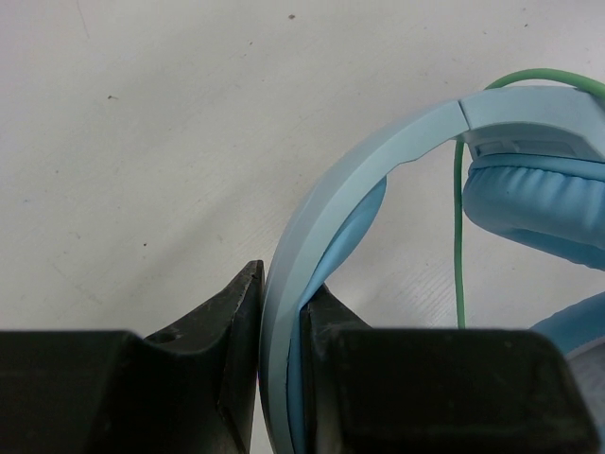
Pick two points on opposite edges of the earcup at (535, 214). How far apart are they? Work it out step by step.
True size: about 3.2 cm
Endpoints: (531, 246), (544, 156)
Size in the image = sqrt((544 - 531)^2 + (246 - 156)^2) = 91 px
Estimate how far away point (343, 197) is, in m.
0.102
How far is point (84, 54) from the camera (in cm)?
37.0
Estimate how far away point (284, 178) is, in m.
0.360
